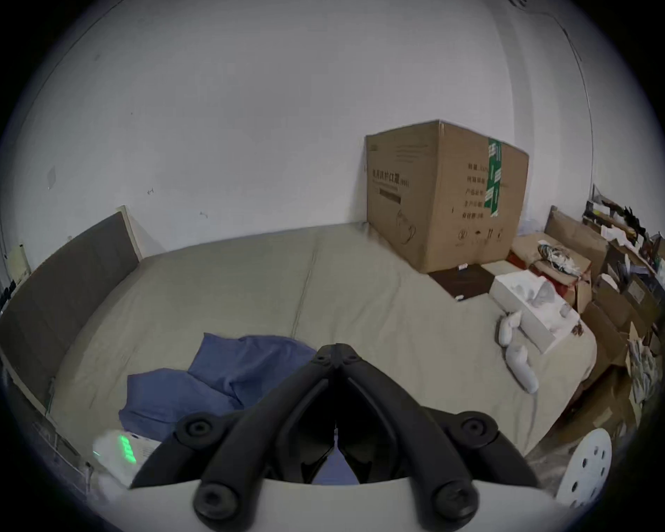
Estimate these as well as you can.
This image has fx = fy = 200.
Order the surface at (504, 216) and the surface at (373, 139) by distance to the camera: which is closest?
The surface at (504, 216)

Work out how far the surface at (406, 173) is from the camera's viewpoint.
616mm

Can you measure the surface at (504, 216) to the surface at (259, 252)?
1016mm

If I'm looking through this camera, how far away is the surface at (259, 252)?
814mm

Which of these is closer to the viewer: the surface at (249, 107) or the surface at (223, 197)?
The surface at (249, 107)

